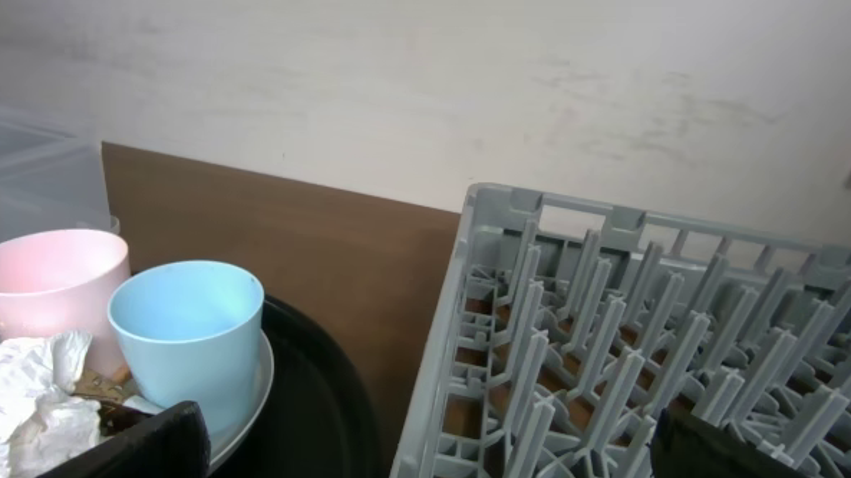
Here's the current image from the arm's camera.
<question>Fingertips: closer than 20 centimetres to the pink cup at x=48, y=277?</question>
<answer>Nope</answer>
<question>Please say if the light-blue cup at x=184, y=310 is on the left or right of the tool.</question>
<answer>left</answer>
<question>What forward distance along the approach axis separates the fingertips from the light-blue cup at x=184, y=310? Give it in centimetres. Just the number.</question>
<answer>18.3</answer>
